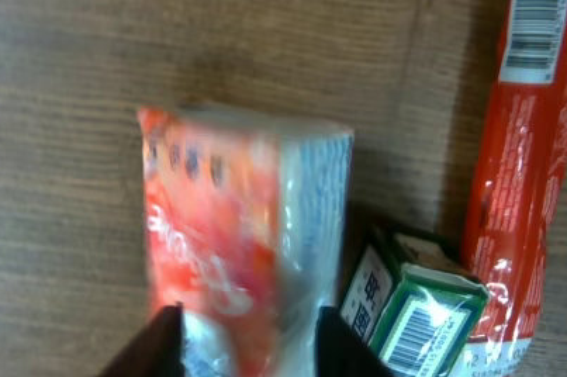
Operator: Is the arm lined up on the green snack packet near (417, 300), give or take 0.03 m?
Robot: No.
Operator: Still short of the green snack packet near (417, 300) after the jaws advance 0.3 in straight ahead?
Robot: Yes.
